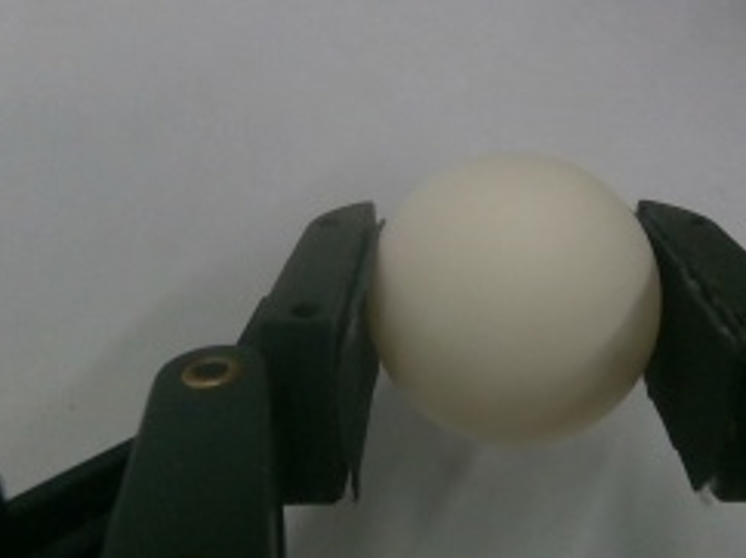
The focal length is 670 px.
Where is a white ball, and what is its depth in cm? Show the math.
Position in the image: (516, 272)
Edges: (514, 155), (514, 439)
Size in the image = 439 - 155 = 284 px
Physical size ≈ 3.2 cm
Distance from the camera = focal length * physical size / size in the image = 670 * 3.2 / 284 = 7.5 cm
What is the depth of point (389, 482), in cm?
11.4
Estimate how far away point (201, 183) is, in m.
0.138
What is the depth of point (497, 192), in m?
0.074
